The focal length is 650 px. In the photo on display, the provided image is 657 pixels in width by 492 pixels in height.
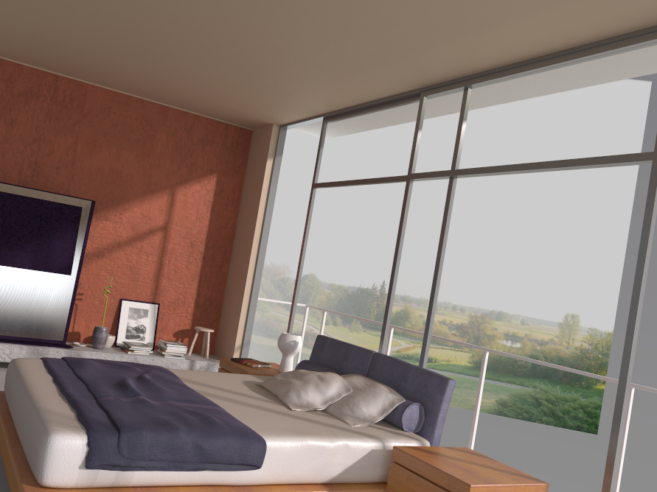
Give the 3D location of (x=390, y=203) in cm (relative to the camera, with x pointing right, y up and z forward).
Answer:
(232, 159, 2456)

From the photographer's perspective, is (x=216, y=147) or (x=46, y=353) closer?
(x=46, y=353)

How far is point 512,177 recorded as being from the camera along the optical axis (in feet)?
78.7

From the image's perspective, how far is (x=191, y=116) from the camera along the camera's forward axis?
7.89 m

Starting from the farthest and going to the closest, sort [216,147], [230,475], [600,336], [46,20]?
[600,336] → [216,147] → [46,20] → [230,475]

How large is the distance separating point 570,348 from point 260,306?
37.4ft

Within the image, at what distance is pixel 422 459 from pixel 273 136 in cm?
513

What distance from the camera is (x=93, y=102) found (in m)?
7.31

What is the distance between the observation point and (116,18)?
511cm

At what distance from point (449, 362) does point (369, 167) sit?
25.7 feet

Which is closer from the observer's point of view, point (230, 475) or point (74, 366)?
point (230, 475)

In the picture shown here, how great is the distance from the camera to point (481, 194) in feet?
79.1

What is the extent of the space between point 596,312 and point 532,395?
3.72 metres

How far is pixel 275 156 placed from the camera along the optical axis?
782 cm

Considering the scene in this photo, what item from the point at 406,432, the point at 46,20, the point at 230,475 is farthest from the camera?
the point at 46,20

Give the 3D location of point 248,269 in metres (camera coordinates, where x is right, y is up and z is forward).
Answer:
(-0.95, -0.28, 7.72)

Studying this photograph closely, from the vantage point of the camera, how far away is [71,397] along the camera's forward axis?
3391mm

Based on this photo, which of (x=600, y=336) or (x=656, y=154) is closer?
(x=656, y=154)

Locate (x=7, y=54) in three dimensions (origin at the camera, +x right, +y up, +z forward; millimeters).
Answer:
(-3292, 1958, 6706)

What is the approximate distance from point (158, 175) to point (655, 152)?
5586 millimetres

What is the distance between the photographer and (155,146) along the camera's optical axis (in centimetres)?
768

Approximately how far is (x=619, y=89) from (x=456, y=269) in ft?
28.4

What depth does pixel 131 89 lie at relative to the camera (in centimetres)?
729
